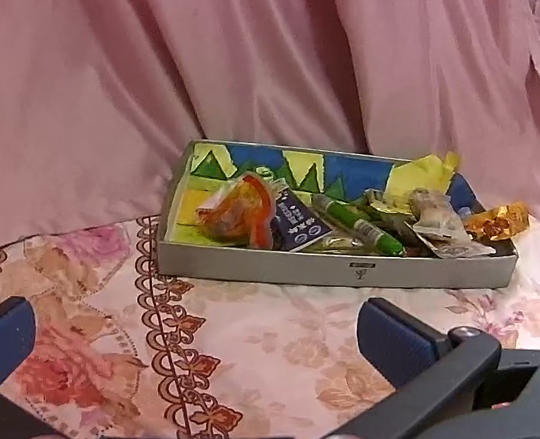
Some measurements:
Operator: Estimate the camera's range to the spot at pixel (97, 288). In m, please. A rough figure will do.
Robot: Maybe 0.41m.
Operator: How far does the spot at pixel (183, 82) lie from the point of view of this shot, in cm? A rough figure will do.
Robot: It's about 59cm away.
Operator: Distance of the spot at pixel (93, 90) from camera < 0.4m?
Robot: Nope
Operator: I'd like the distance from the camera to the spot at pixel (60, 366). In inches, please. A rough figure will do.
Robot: About 13in from the camera.
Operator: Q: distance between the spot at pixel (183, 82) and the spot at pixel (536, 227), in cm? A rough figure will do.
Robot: 48cm
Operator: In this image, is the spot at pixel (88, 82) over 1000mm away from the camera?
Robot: Nope
